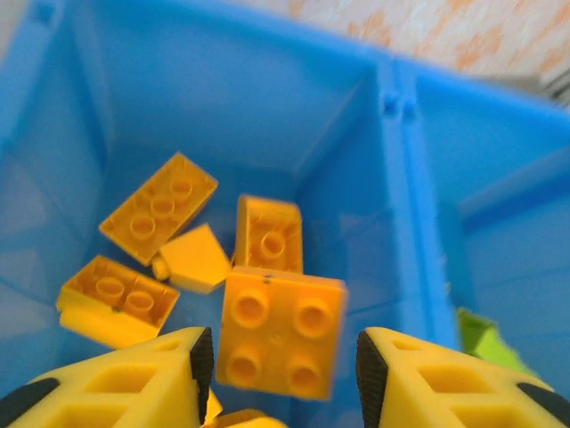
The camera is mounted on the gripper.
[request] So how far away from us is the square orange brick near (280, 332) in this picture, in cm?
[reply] ~10.9 centimeters
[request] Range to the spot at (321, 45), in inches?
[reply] ~6.4 inches
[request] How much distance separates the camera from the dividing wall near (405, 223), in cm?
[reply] ~13.8 centimeters
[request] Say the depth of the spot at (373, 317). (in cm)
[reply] ~13.9 centimeters
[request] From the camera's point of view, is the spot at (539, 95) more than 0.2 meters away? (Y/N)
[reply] Y
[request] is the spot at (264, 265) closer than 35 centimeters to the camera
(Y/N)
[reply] Y
